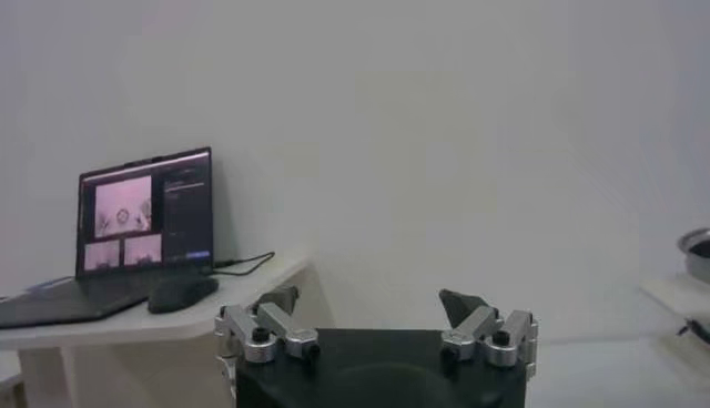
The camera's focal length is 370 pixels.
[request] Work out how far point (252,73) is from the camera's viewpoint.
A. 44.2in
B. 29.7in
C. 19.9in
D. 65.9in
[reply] B.
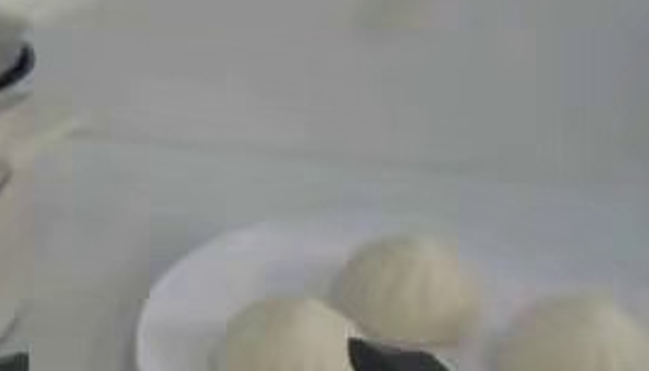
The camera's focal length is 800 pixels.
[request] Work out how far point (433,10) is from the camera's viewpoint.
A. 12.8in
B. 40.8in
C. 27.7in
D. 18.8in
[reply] C.
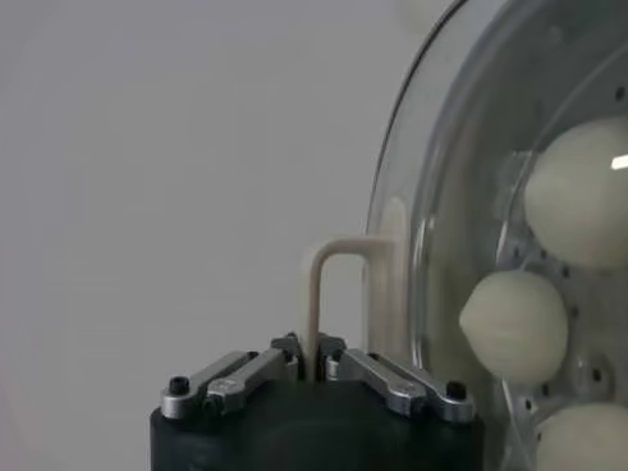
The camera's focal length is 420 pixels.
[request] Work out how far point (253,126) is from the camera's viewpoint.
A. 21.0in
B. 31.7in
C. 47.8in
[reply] A.
